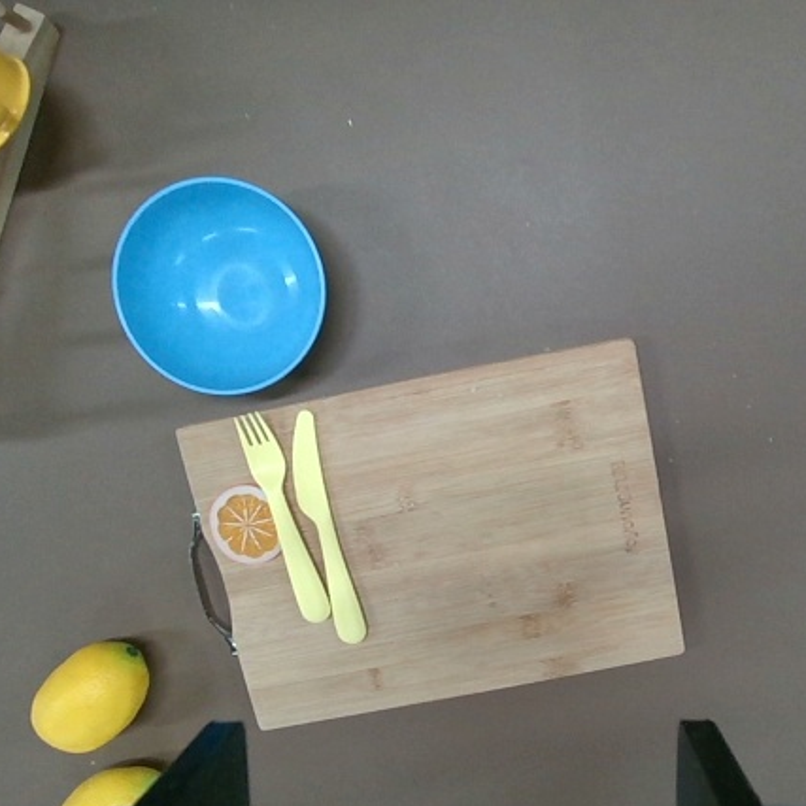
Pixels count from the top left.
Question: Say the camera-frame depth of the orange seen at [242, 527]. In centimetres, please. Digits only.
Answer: 52.4

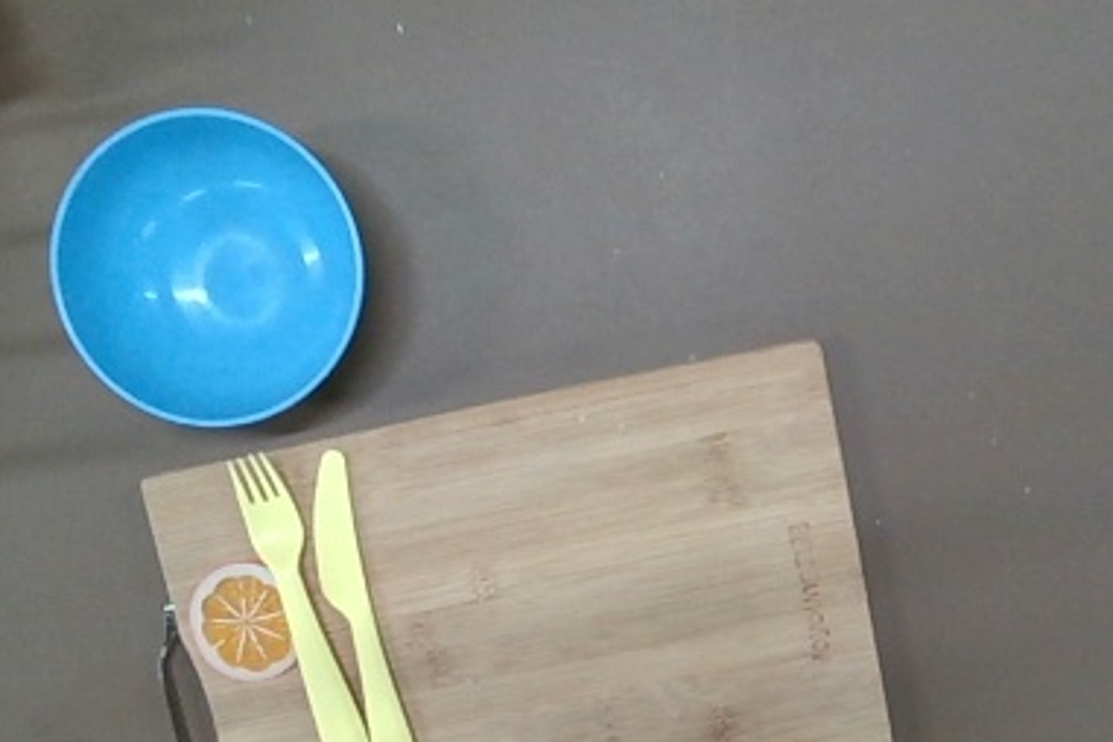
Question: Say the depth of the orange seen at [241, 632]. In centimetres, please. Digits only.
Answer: 54.3

